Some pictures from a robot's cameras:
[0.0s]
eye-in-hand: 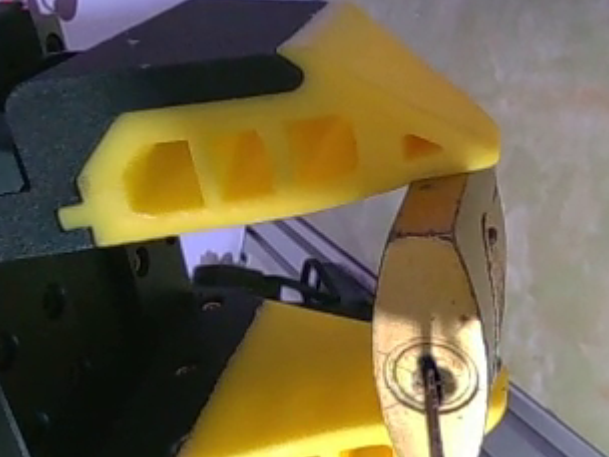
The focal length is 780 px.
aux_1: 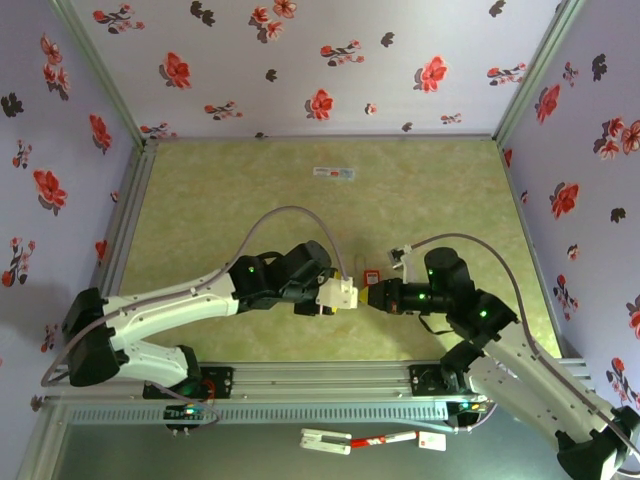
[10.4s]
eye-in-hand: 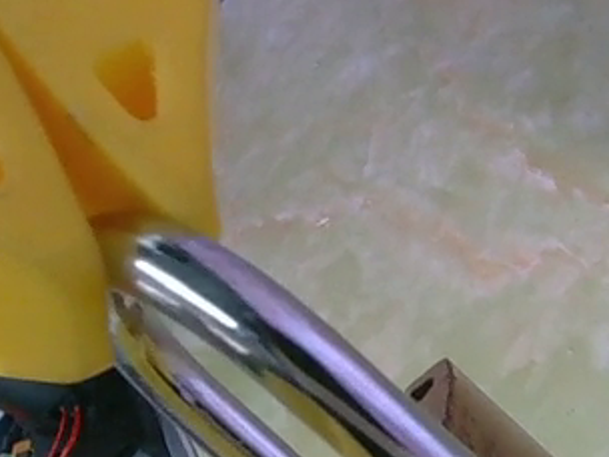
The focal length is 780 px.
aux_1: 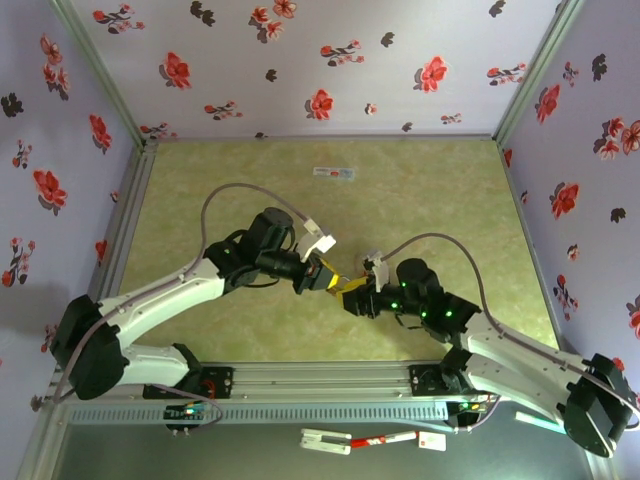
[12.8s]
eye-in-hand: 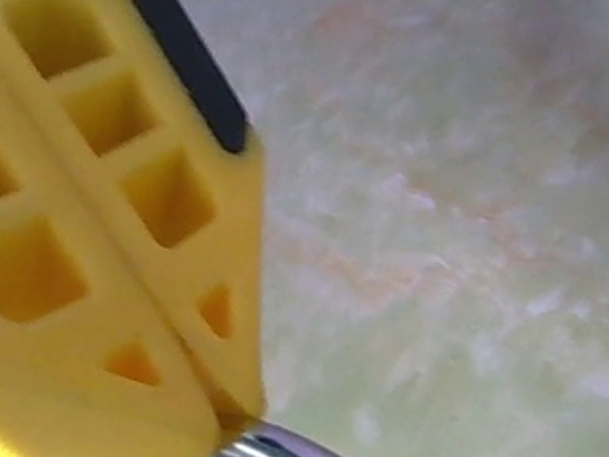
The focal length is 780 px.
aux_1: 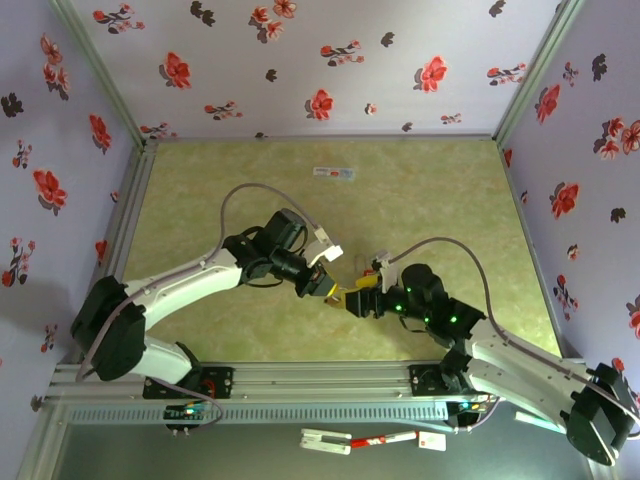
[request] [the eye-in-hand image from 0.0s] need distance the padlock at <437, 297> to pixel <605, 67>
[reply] That's roughly 273 millimetres.
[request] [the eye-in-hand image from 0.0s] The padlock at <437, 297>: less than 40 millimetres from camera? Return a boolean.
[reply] False
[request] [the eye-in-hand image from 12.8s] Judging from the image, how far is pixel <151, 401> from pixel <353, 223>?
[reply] Estimated: 258 millimetres.
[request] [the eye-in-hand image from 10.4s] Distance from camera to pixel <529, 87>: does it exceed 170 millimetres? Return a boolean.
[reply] True
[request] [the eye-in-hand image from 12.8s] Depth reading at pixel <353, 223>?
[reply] I'd estimate 346 millimetres.
